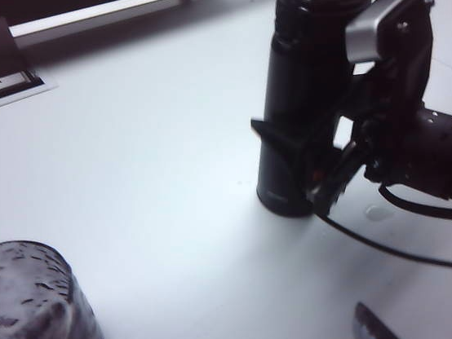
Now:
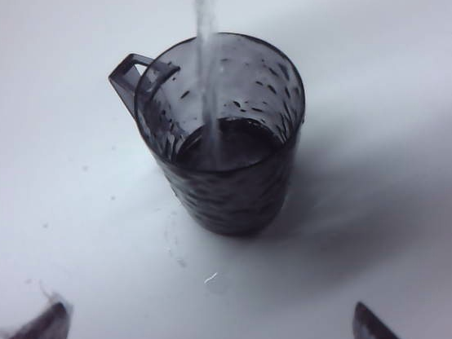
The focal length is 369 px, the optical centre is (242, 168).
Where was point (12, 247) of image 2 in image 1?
out of view
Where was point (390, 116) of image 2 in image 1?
[195, 259]
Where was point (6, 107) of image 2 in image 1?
out of view
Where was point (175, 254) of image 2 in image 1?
out of view
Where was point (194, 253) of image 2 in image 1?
out of view
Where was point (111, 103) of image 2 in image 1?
out of view
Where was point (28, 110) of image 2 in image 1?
out of view
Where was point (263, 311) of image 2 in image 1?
out of view
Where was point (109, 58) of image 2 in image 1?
out of view
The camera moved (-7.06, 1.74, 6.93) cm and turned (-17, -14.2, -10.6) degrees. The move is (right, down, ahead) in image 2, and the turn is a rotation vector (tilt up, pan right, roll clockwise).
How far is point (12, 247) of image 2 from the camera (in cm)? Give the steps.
Match in image 1: out of view, so can't triangulate
Depth by eye ≈ 23.8 cm
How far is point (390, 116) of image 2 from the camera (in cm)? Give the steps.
Match in image 1: (195, 259)
Lens distortion: small
Without the rotation = (195, 259) rotated by (17, 14.2, 10.6) degrees = (282, 146)
Shift in x = 282 - 390 = -108 px
Pixels from centre = 282 - 242 = 40 px
Depth = (focal length × move right - pixels from centre × move ahead) / shift = (369 × (-7.06) - 40 × 6.93) / (-108) = (-2605.14 - 277.2) / (-108) = -2882.34 / (-108) = 26.7 cm
